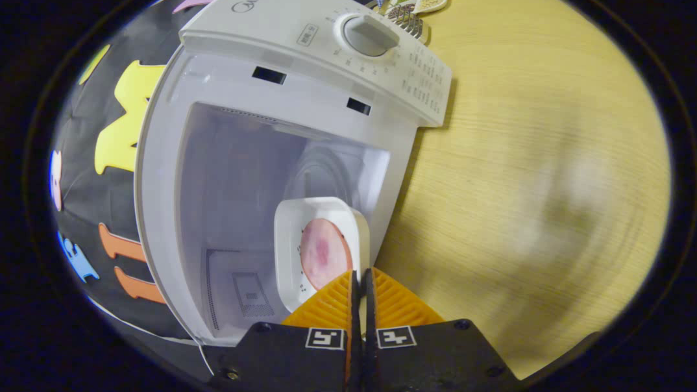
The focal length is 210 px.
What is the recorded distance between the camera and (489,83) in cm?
16.4

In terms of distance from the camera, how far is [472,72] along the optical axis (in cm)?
17.9

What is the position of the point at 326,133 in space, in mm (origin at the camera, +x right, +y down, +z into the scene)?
(-18, -58, 164)

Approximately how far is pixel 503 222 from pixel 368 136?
0.511ft

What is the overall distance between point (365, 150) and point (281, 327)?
0.696 ft

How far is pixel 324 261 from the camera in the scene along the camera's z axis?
0.178 m

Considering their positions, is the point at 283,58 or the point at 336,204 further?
the point at 336,204

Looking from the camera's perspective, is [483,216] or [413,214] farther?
[413,214]

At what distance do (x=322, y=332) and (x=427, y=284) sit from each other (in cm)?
17.5

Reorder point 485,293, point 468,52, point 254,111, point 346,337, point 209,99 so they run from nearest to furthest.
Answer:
point 346,337
point 209,99
point 254,111
point 485,293
point 468,52

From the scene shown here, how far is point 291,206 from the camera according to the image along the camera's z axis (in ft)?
0.699

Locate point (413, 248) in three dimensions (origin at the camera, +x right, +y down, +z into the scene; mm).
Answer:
(74, 70, 227)

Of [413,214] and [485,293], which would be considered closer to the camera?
[485,293]

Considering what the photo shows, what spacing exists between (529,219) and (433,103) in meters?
0.154

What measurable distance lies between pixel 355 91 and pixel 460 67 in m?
0.172

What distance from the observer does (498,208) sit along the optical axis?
0.159 meters

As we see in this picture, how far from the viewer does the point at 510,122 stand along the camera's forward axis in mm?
149

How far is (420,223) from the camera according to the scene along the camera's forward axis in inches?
8.91

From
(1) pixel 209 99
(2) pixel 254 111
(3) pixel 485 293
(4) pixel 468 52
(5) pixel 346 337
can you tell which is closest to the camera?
(5) pixel 346 337

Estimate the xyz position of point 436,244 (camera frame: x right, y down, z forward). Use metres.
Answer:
(0.093, 0.059, 0.205)

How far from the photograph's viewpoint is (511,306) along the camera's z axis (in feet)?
0.398

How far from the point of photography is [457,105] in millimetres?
200

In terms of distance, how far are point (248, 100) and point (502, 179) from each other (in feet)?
0.729
